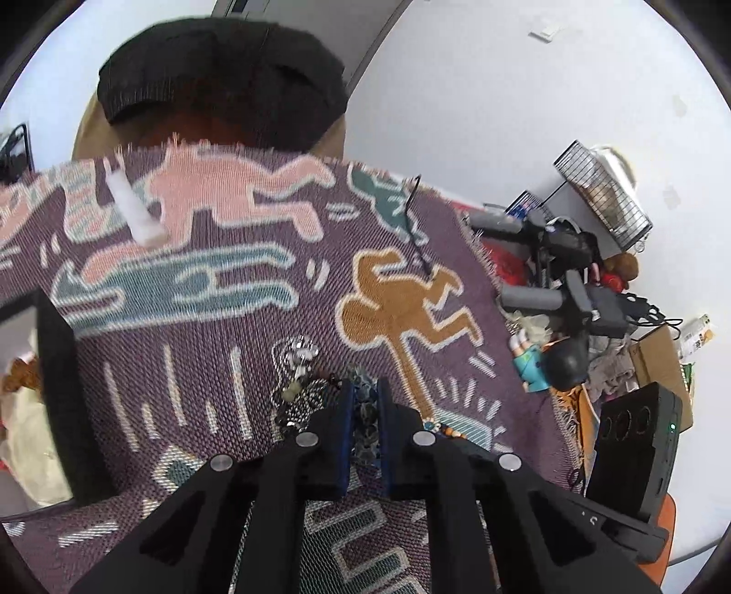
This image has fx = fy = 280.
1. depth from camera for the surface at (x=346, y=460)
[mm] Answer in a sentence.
I'd say 78 mm.
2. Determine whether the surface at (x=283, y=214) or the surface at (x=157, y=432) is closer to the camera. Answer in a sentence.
The nearer one is the surface at (x=157, y=432).
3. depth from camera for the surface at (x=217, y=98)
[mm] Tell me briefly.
Close to 309 mm.
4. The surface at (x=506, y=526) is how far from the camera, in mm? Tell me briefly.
About 49 mm.
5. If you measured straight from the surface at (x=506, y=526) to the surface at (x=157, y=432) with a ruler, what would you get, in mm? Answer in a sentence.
It's about 182 mm.
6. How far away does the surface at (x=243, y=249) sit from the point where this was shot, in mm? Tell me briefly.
Close to 222 mm.
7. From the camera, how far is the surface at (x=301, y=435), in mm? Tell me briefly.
85 mm or so.
